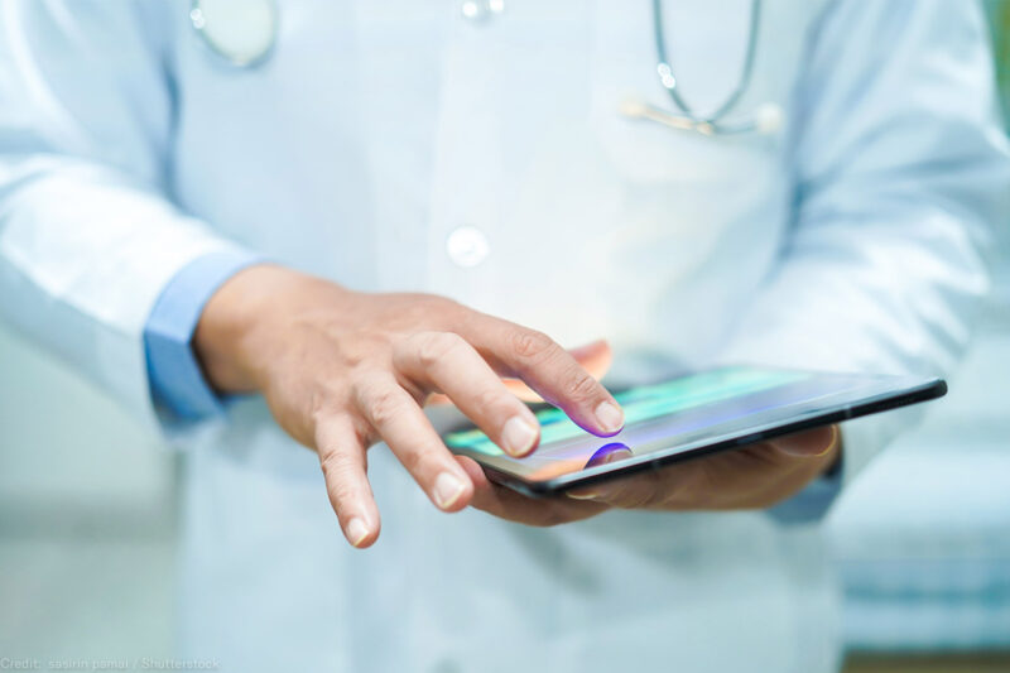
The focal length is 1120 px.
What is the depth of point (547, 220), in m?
0.570
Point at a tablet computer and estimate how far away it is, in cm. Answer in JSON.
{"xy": [688, 423], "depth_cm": 46.4}
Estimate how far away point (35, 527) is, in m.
0.626
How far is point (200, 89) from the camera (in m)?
0.629
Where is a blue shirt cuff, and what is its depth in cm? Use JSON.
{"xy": [178, 335], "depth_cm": 59.1}
